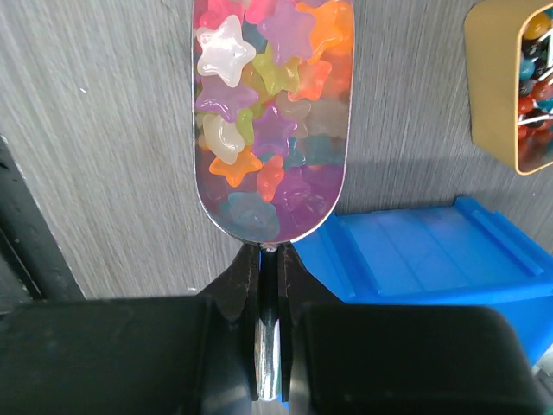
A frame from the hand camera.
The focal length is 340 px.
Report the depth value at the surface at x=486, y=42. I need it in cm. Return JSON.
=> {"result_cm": 20.9}
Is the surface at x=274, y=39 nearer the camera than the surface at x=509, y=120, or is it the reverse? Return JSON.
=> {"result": "surface at x=274, y=39"}
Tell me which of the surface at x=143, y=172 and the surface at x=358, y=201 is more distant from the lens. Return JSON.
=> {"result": "surface at x=358, y=201"}
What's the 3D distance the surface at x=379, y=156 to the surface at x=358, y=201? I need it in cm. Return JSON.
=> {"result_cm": 4.5}
